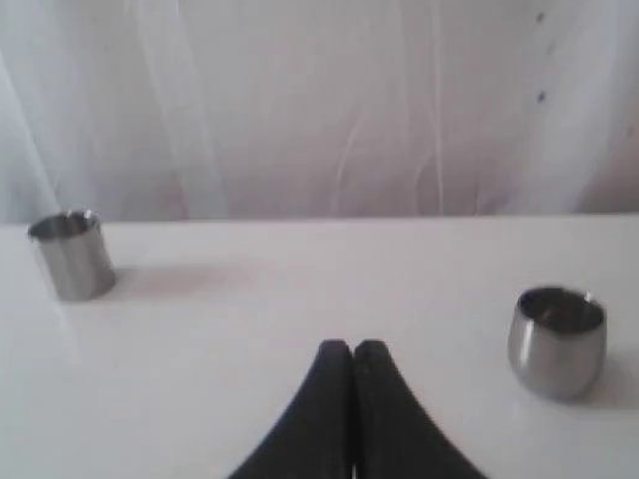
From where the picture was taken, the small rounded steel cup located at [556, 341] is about 45.4 cm away.
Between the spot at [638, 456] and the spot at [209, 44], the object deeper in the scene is the spot at [209, 44].
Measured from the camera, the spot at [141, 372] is 56.7 cm away.
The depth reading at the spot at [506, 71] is 76.6 cm.
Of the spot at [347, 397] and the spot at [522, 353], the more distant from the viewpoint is the spot at [522, 353].
